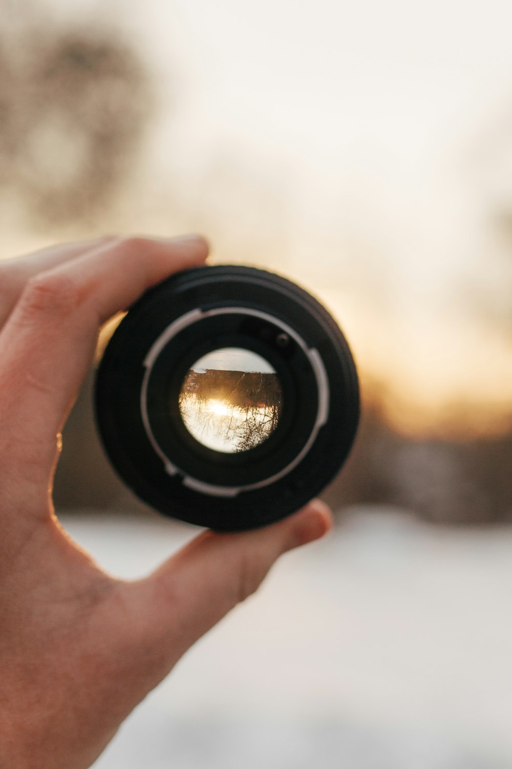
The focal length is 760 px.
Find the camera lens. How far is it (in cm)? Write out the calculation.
Location: (227, 398)
Edges: (96, 393), (358, 402)
Span in the image = √((358 − 96)² + (402 − 393)²) = 262 px
Physical span ≈ 6.3 cm
Distance = focal length × physical span / span in the image = 760 × 6.3 / 262 = 18.3 cm
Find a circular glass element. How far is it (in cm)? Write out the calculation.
Location: (231, 400)
Edges: (216, 450), (246, 350)
Span in the image = √((246 − 216)² + (450 − 350)²) = 104 px
Physical span ≈ 2.4 cm
Distance = focal length × physical span / span in the image = 760 × 2.4 / 104 = 17.5 cm
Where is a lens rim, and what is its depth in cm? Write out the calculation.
Location: (134, 371)
Edges: (206, 524), (240, 267)
Span in the image = √((240 − 206)² + (524 − 267)²) = 259 px
Physical span ≈ 6.3 cm
Distance = focal length × physical span / span in the image = 760 × 6.3 / 259 = 18.5 cm
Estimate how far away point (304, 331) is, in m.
0.184
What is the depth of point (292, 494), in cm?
18.5
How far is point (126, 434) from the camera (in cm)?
18.5
